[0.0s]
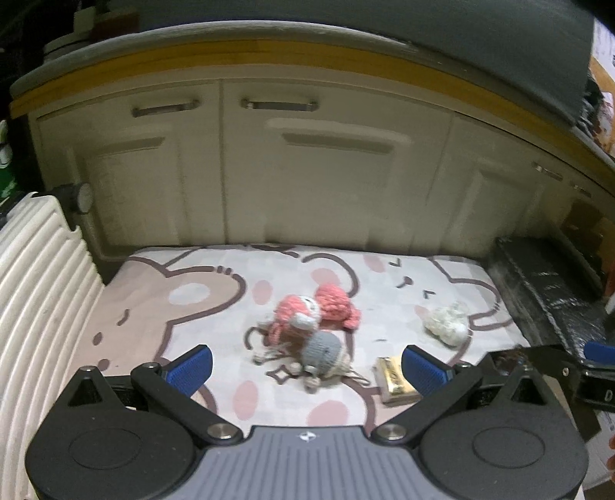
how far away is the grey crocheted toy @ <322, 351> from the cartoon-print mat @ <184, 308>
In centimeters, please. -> 21.8 cm
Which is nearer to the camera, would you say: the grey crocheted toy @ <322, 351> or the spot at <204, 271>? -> The grey crocheted toy @ <322, 351>
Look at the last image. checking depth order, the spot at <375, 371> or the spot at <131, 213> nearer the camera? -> The spot at <375, 371>
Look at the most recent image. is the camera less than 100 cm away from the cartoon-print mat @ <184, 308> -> Yes
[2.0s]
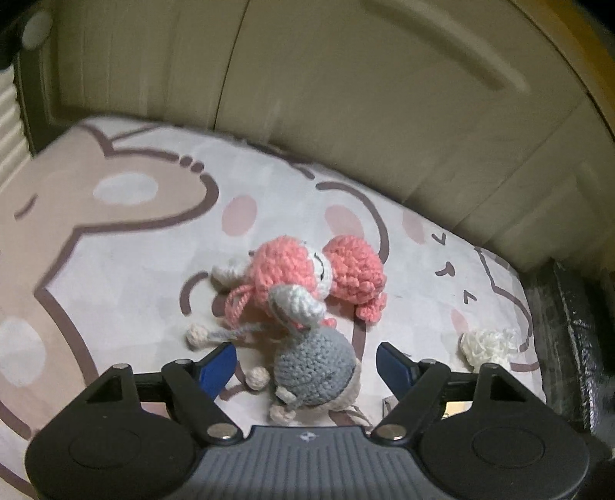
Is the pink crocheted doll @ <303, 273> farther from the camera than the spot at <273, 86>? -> No
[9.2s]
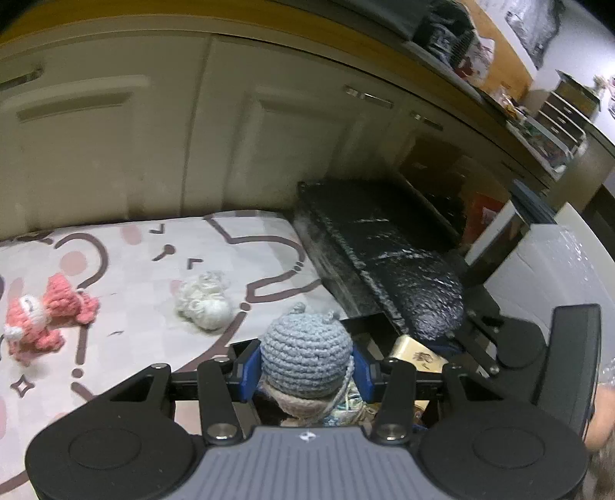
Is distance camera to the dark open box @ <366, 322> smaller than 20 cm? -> No
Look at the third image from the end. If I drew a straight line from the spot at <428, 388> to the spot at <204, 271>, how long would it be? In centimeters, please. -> 41.3 cm
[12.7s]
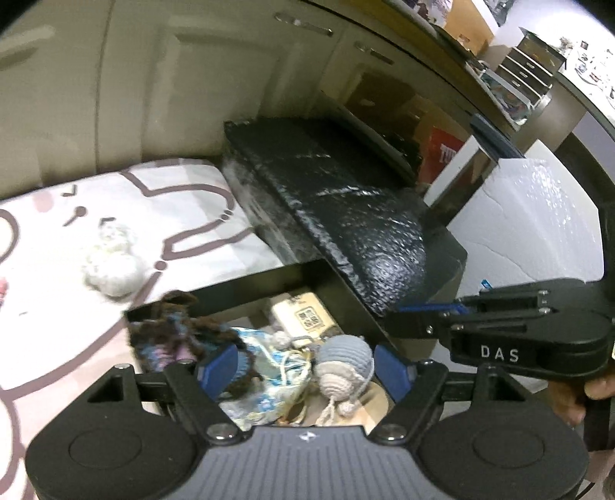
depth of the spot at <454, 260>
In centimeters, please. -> 37.6 cm
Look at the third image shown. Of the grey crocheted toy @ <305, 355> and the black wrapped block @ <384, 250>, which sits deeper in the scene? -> The black wrapped block
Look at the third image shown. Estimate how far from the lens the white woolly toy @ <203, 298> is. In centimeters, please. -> 31.0 cm
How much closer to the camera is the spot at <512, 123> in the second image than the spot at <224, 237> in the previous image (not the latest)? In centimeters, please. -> 21.0 cm
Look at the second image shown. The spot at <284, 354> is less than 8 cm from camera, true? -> No
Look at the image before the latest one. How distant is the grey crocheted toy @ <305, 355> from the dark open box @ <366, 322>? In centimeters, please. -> 23.9 cm
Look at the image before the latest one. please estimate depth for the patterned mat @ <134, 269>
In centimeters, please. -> 34.0 cm
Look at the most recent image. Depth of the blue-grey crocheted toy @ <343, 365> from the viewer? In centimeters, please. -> 22.5 cm
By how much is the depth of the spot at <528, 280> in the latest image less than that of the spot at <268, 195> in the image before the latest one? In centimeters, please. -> 18.2 cm
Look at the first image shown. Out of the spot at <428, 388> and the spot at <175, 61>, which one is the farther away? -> The spot at <175, 61>
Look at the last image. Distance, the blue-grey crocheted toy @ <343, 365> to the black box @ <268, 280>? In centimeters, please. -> 10.3 cm
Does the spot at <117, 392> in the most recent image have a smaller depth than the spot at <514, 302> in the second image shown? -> Yes
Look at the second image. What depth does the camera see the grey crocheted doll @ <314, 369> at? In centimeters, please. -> 15.0 cm
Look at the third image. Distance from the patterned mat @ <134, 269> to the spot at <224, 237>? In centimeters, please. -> 14.9 cm
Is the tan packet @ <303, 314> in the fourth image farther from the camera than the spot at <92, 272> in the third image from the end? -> Yes
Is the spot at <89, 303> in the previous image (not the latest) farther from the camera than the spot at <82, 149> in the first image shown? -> No
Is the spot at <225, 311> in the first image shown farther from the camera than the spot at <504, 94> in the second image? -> Yes
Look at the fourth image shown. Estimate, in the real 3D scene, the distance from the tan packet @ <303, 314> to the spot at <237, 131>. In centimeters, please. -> 27.8 cm
